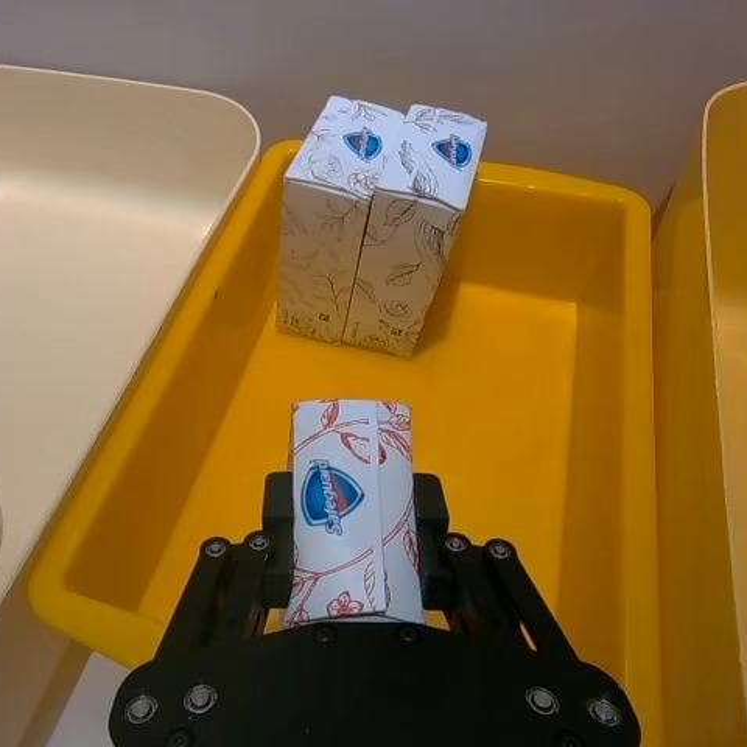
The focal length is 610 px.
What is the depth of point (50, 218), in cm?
38.4
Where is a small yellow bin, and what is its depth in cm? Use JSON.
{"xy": [525, 382], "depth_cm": 29.9}
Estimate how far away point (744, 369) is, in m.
0.30
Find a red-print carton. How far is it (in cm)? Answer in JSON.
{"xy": [352, 444], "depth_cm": 16.1}
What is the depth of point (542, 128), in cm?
28.7
